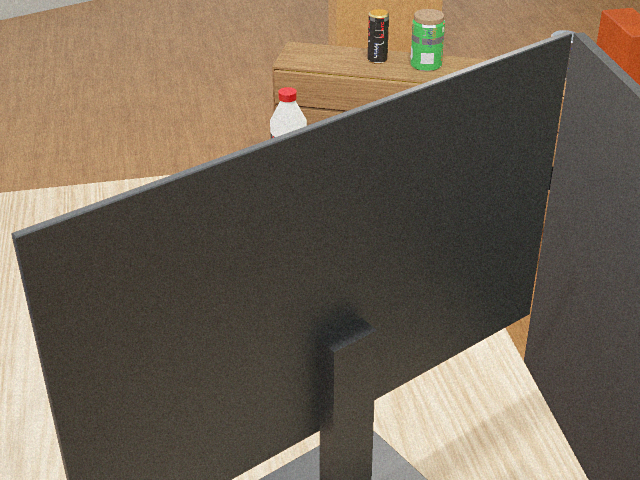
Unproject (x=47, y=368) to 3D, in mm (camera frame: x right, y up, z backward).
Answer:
(-218, -103, -788)

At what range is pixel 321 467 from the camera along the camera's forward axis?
1.085 meters

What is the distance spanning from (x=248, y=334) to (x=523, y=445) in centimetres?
48.7

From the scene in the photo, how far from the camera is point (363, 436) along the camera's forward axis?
1.068 m

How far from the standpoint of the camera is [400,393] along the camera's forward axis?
1.316m

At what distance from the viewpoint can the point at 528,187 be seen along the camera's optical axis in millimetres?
1087

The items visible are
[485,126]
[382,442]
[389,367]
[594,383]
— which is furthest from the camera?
[594,383]

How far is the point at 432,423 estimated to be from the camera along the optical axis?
1270mm

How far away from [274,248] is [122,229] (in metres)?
0.162

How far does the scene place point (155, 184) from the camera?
771mm

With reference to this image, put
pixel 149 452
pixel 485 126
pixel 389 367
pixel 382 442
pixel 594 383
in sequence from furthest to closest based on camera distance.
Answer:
pixel 594 383
pixel 382 442
pixel 389 367
pixel 485 126
pixel 149 452

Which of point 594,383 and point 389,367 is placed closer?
point 389,367

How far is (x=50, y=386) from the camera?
0.798m

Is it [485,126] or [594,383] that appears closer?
[485,126]

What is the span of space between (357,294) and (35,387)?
560 millimetres

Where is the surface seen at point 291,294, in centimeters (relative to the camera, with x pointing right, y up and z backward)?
(-2.7, -5.1, -92.7)

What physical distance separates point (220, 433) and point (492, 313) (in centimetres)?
37.8

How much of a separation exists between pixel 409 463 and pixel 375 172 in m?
0.443

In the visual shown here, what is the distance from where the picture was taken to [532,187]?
1092 millimetres

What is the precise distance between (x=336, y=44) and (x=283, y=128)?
1.635 m

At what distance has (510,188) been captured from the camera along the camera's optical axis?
3.499 feet

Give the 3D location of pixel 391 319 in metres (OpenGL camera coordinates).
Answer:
(0.076, -0.084, -1.045)

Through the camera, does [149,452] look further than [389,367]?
No
